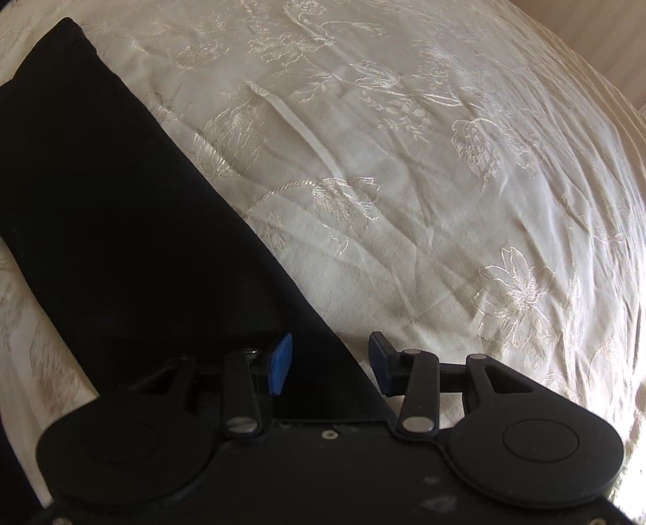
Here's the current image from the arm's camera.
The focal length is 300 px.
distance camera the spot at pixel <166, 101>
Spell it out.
nineteen centimetres
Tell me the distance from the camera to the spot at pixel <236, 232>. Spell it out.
sixteen centimetres
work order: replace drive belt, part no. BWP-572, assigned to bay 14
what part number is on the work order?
BWP-572
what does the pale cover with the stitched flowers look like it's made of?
it looks like a shiny, satin-like fabric.
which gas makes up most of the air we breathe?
nitrogen
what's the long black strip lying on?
a cream embroidered bedspread
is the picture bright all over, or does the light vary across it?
varies, brightest at lower right
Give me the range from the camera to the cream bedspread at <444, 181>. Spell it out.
twenty-one centimetres
